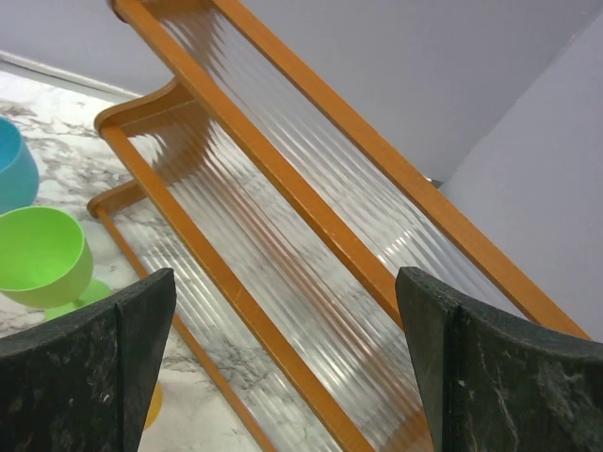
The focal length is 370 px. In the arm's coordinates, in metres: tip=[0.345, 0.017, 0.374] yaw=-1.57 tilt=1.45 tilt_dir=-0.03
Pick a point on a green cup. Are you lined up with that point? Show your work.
Green cup: pixel (47, 264)
Going straight down, the gripper lands at: (227, 397)
Error right in the image ≈ -0.204 m
Error up in the image ≈ 0.116 m
Image right, in the arm's axes = (cos(yaw), sin(yaw)) = (cos(-1.57), sin(-1.57)) = (0.001, -1.000)
Image up, in the arm's axes = (-sin(yaw), cos(yaw)) = (1.000, 0.001)
Move = error right · image right + error up · image up = -0.204 · (0.001, -1.000) + 0.116 · (1.000, 0.001) = (0.116, 0.204) m
New position = tip + move = (0.345, 0.017) + (0.116, 0.204) = (0.461, 0.221) m
Distance to move = √(0.116² + 0.204²) = 0.235 m
Lined up (within 0.02 m)? 0.235 ≥ 0.02, so no
